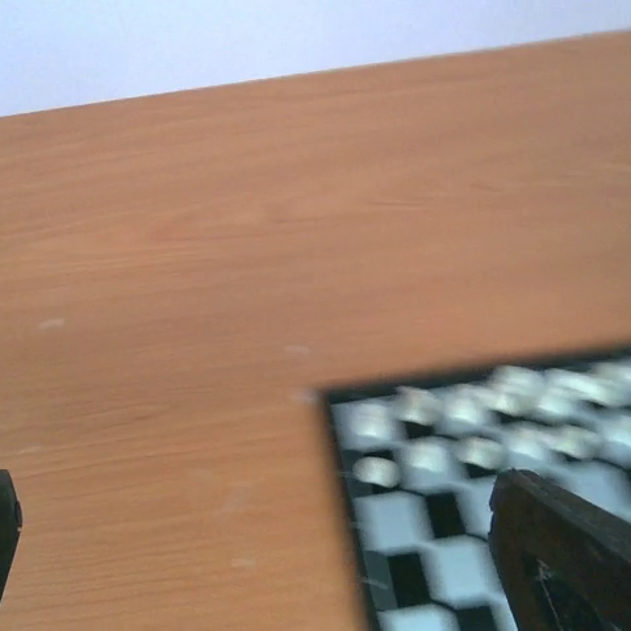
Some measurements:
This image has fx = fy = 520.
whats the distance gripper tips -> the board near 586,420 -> Distance from the claw tips to the board near 586,420 is estimated at 332 mm.
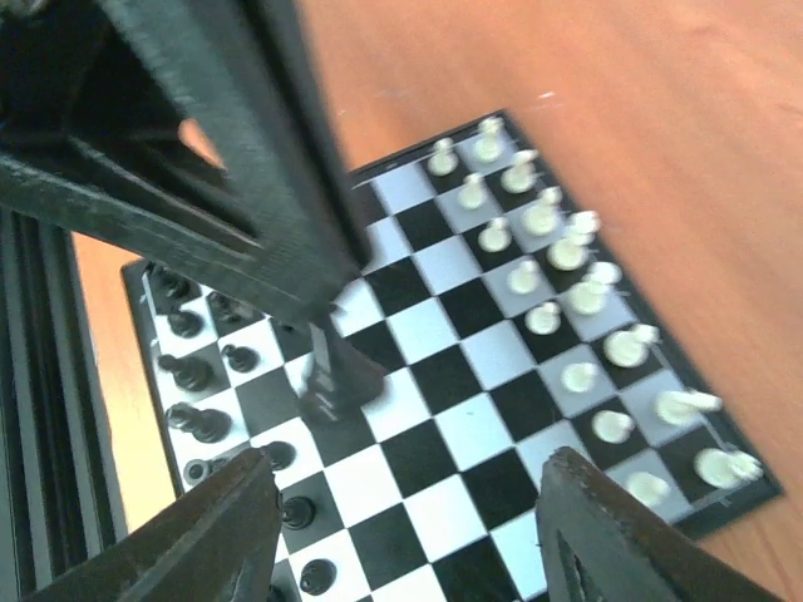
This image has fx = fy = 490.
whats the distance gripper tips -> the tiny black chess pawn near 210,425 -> Distance from the claw tips to the tiny black chess pawn near 210,425 is estimated at 196 mm.
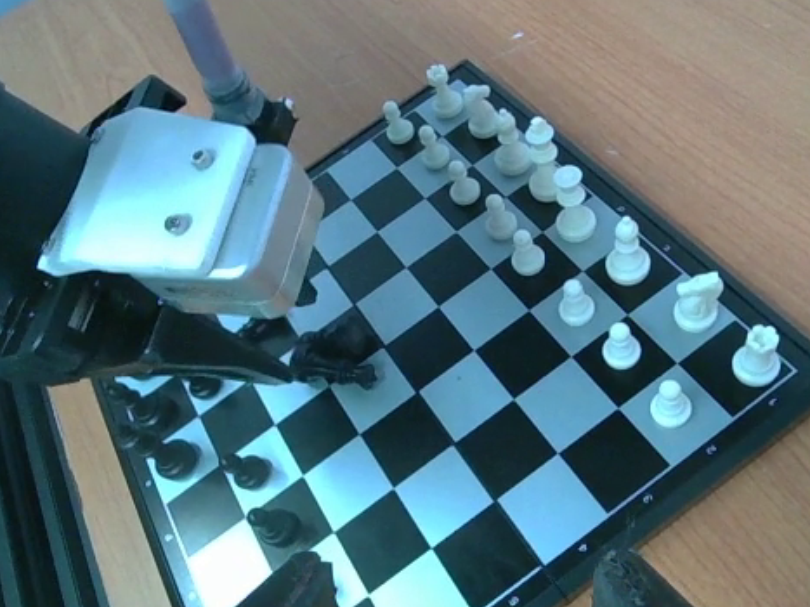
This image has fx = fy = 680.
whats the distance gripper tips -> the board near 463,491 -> Distance from the claw tips to the board near 463,491 is estimated at 190 mm.
